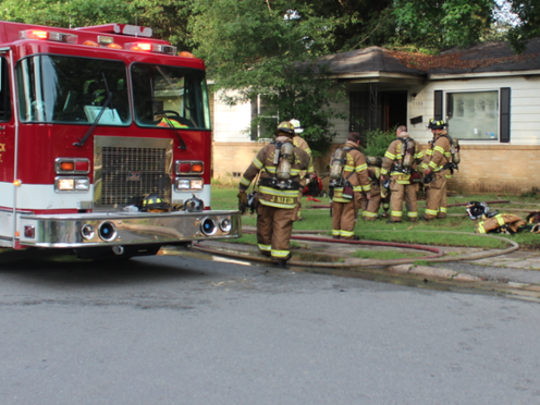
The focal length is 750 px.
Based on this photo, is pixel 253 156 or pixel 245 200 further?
pixel 253 156

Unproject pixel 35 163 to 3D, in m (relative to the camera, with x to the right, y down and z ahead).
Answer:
(-2.37, -0.40, 7.78)

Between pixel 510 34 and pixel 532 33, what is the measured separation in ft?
1.73

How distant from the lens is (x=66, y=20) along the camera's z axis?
20.9 meters

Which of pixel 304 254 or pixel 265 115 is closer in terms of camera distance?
pixel 304 254

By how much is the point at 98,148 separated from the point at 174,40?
23.1 meters

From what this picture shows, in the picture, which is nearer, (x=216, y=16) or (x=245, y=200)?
(x=245, y=200)

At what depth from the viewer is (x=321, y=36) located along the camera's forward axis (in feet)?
68.8

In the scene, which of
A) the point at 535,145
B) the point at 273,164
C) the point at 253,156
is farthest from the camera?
the point at 253,156

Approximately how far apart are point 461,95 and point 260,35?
5342mm

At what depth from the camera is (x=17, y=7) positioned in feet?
66.5

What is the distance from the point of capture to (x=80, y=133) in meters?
7.97

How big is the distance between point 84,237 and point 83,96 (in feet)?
5.12

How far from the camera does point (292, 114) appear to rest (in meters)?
19.4

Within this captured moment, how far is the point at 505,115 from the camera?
17864 mm

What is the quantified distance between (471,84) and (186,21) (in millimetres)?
16566

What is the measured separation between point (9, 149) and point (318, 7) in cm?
2187

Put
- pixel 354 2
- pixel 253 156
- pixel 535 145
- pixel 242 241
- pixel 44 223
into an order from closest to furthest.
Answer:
1. pixel 44 223
2. pixel 242 241
3. pixel 535 145
4. pixel 253 156
5. pixel 354 2

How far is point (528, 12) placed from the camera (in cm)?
1585

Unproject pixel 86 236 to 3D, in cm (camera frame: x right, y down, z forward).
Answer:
(-181, 34, 762)

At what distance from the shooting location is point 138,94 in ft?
28.0

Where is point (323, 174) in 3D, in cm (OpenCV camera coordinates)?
(151, -78, 2092)

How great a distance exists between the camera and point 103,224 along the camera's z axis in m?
7.71
